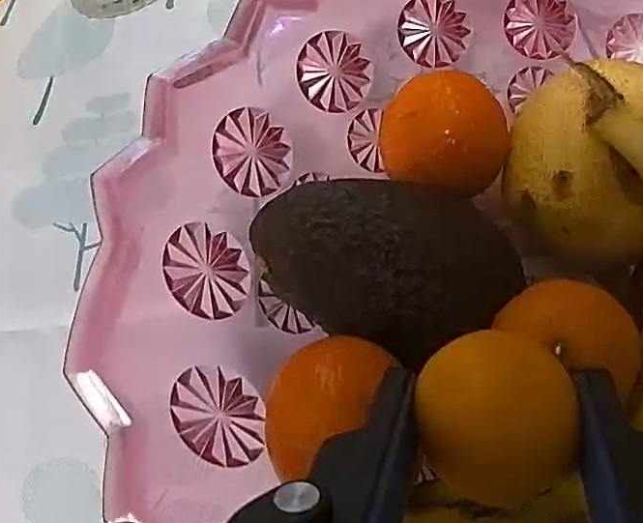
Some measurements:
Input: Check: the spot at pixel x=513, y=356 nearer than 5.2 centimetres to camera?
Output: No.
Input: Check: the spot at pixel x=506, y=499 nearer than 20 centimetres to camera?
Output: Yes.
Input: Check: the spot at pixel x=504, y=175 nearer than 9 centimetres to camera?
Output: No.
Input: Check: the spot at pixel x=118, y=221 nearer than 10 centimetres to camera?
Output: No.
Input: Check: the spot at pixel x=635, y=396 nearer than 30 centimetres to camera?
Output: Yes.
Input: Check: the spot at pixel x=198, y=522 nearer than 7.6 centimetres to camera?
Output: No.
